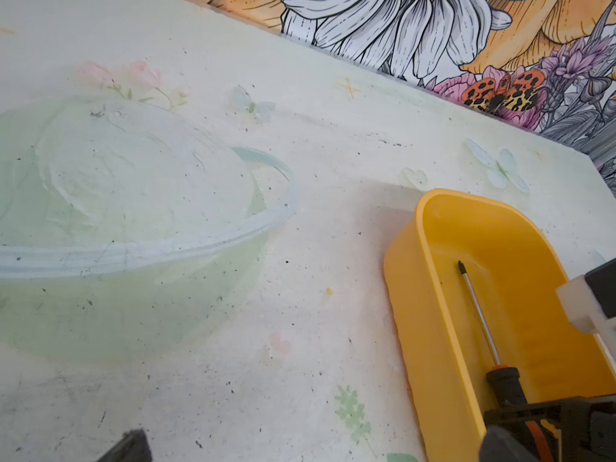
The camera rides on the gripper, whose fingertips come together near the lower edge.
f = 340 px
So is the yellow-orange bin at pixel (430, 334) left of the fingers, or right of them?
right
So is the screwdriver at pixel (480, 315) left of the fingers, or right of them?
right
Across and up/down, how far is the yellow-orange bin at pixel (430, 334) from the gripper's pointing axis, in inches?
3.1 inches right and 2.3 inches down
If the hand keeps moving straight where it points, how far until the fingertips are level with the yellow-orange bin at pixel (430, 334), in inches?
4.9 inches
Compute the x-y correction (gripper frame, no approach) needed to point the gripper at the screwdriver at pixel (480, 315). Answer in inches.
6.2 inches right and 4.0 inches down
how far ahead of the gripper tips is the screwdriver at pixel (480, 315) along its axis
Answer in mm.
203 millimetres
